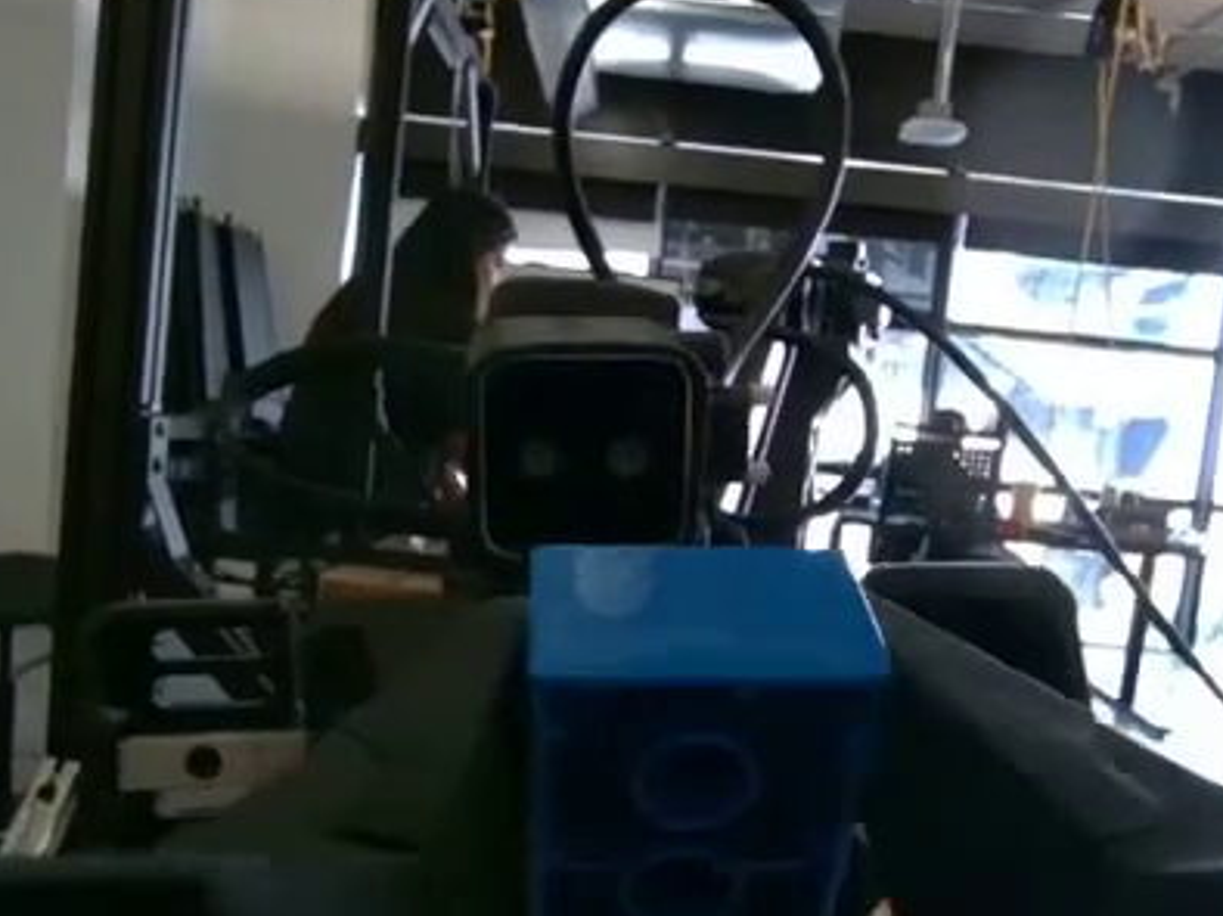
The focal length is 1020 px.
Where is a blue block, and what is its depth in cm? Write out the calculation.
Location: (703, 647)
Endpoints: (532, 796), (855, 796)
Size in pixels = 855 − 532 = 323 px
Actual size ≈ 2.9 cm
Distance = focal length × actual size ÷ size in pixels = 1020 × 2.9 ÷ 323 = 9.2 cm
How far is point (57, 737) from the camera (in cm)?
52.8
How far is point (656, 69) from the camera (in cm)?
387.0
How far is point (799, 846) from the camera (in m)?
0.09
